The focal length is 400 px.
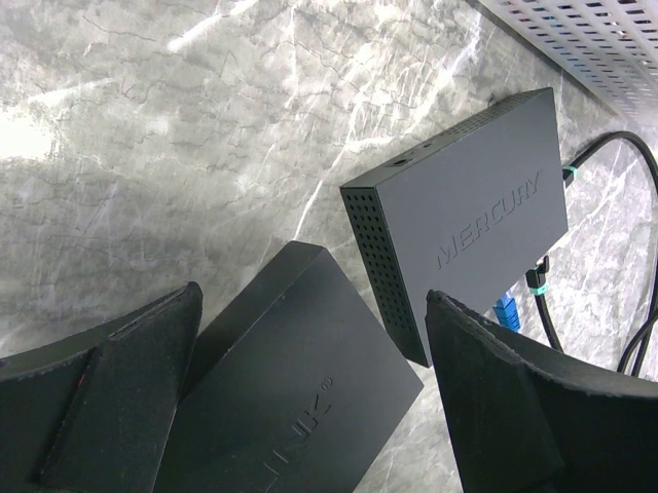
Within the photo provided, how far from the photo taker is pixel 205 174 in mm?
151

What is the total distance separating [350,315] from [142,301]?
79 millimetres

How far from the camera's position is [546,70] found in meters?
0.286

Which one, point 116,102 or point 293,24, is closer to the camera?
point 116,102

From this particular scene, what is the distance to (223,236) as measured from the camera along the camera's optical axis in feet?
0.518

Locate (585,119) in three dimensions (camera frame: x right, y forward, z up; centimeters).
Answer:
(21.5, 33.1, 10.8)

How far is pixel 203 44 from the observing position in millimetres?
145

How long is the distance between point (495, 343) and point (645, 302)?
20.55 inches

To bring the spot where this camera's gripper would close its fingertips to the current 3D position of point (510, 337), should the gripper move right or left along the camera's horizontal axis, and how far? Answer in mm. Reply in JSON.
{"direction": "right", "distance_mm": 51}

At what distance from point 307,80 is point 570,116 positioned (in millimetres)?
248

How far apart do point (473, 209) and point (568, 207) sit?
172 mm

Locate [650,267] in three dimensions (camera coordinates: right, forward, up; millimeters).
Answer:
(387, 477, -22)

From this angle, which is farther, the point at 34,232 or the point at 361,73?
the point at 361,73

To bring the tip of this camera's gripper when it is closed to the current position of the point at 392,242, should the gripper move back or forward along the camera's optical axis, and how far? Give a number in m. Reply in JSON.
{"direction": "forward", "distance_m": 0.028}

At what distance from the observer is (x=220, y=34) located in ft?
0.485

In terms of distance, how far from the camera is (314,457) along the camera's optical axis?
16.4 centimetres

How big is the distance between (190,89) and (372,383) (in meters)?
0.140

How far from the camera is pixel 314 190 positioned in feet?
0.591

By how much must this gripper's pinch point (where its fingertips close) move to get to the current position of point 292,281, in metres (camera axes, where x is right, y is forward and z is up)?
(-0.007, -0.002, 0.006)

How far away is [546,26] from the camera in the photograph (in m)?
0.225

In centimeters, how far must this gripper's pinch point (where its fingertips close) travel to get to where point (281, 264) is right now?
2.2

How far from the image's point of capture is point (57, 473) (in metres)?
0.074

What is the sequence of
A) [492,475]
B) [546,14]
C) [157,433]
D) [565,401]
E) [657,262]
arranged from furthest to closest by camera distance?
[657,262]
[546,14]
[157,433]
[492,475]
[565,401]

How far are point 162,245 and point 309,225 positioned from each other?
64 mm

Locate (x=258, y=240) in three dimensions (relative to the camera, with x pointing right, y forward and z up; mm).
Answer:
(-29, 167, 3)

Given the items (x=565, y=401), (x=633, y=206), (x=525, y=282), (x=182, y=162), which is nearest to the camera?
(x=565, y=401)

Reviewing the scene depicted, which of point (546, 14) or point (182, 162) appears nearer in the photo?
point (182, 162)
